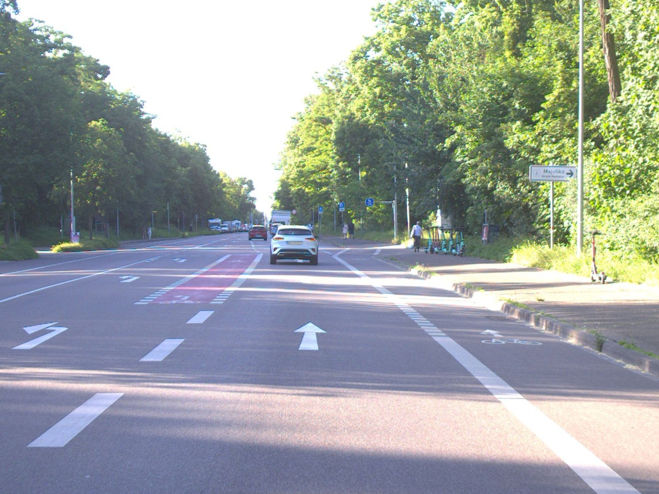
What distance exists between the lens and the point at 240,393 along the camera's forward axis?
41.8 feet

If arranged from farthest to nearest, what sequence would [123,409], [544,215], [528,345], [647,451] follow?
[544,215]
[528,345]
[123,409]
[647,451]

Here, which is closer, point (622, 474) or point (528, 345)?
point (622, 474)

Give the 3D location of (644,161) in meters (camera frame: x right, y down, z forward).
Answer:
(7.91, -2.13, 35.70)

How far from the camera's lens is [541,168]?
4469cm

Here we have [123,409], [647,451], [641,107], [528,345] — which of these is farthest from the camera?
[641,107]

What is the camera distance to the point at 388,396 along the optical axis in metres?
12.9

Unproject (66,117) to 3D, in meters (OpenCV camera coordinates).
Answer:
(-12.32, -6.05, 66.12)

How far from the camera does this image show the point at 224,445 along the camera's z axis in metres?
9.74

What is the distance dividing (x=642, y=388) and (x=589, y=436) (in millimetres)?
3567

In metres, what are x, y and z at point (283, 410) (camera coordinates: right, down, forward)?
(-0.38, 1.34, 11.65)

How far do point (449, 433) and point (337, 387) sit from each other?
2.90 meters

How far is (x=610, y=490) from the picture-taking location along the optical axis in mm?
8365

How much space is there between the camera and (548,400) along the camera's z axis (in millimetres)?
12839

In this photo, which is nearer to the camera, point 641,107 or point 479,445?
point 479,445

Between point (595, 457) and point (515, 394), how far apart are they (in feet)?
11.9

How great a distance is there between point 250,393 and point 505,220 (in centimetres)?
4690

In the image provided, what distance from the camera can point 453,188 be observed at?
2672 inches

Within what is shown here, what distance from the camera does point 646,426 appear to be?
11131 millimetres

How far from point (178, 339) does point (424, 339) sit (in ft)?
11.1

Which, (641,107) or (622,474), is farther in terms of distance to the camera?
(641,107)

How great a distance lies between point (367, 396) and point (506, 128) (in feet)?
138

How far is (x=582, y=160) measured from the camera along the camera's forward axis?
158 feet
